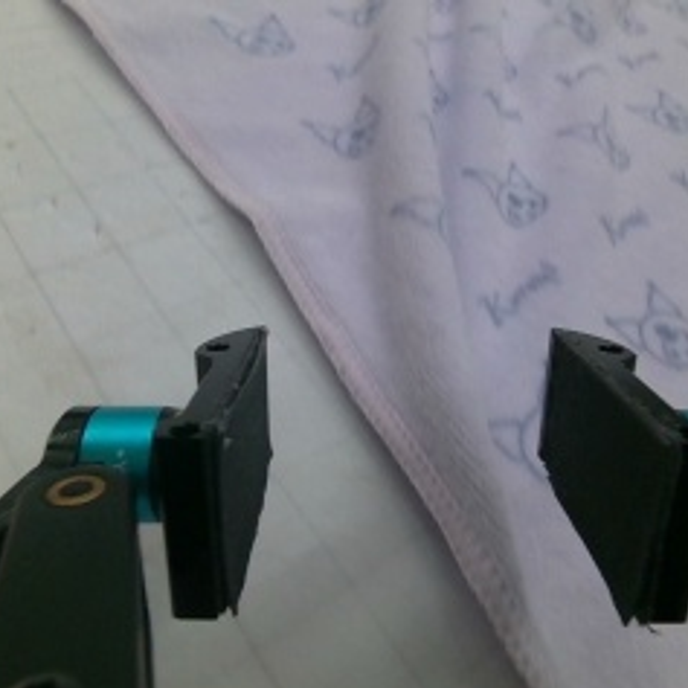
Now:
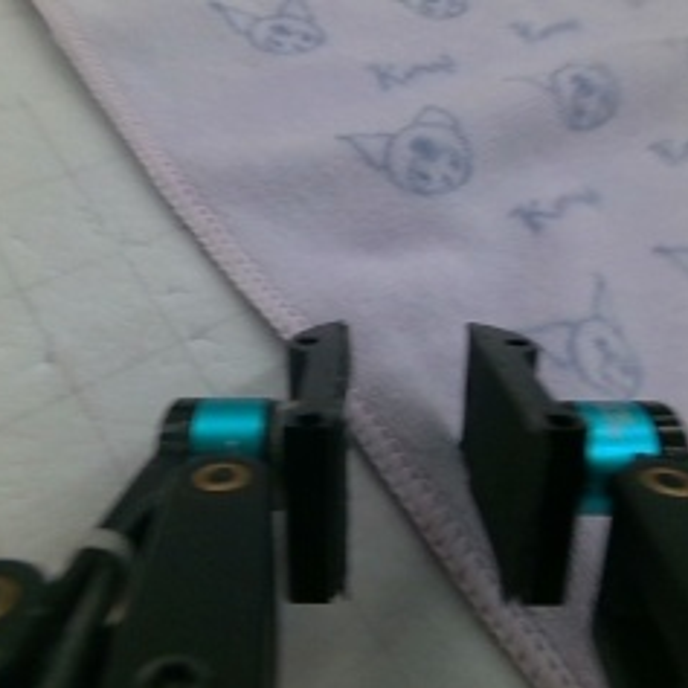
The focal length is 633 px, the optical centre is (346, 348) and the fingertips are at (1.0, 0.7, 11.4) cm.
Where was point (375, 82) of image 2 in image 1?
[332, 77]
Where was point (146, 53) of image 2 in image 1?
[163, 51]
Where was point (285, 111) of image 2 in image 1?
[266, 93]
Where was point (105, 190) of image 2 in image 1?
[134, 134]
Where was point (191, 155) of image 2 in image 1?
[197, 117]
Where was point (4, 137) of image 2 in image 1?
[61, 98]
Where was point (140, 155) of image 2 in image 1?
[158, 114]
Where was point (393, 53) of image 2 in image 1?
[341, 55]
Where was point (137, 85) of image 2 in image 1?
[157, 71]
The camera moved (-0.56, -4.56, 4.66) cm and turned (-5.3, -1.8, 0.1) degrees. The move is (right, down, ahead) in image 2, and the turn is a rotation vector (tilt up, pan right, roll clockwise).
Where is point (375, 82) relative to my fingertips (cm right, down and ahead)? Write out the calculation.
Match in image 1: (332, 77)
Lens distortion: small
With the camera's turn undone = (332, 77) rotated by (5.3, 1.8, -0.1) degrees = (351, 5)
Parallax in y = 5 − 82 = -77 px
Pixels from centre = 5 − 348 = -343 px
Depth = (focal length × move down − pixels from centre × move ahead) ÷ parallax = (633 × (-4.56) − (-343) × 4.66) ÷ (-77) = (-2886.48 − (-1598.38)) ÷ (-77) = -1288.1 ÷ (-77) = 16.7 cm
Right of the camera = (x − centre x) × depth ÷ focal length = (375 − 346) × 16.7 ÷ 633 = 0.8 cm
Down from the camera = (y − centre y) × depth ÷ focal length = (82 − 348) × 16.7 ÷ 633 = -7.0 cm
Offset = (right, down, depth) − fingertips = (0.8, -7.0, 16.7) − (1.0, 0.7, 11.4) = (-0.2, -7.7, 5.3) cm
Between the fingers? no
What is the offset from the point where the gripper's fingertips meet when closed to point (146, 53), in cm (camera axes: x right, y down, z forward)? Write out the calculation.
Match in image 1: (163, 51)
Lens distortion: small
With the camera's turn undone = (163, 51) rotated by (5.3, 1.8, -0.1) degrees = (175, -21)
Parallax in y = -21 − 53 = -74 px
Pixels from centre = -21 − 348 = -369 px
Depth = (focal length × move down − pixels from centre × move ahead) ÷ parallax = (633 × (-4.56) − (-369) × 4.66) ÷ (-74) = (-2886.48 − (-1719.54)) ÷ (-74) = -1166.94 ÷ (-74) = 15.8 cm
Right of the camera = (x − centre x) × depth ÷ focal length = (146 − 346) × 15.8 ÷ 633 = -5.0 cm
Down from the camera = (y − centre y) × depth ÷ focal length = (53 − 348) × 15.8 ÷ 633 = -7.4 cm
Offset = (right, down, depth) − fingertips = (-5.0, -7.4, 15.8) − (1.0, 0.7, 11.4) = (-6.0, -8.1, 4.4) cm
Between the fingers? no
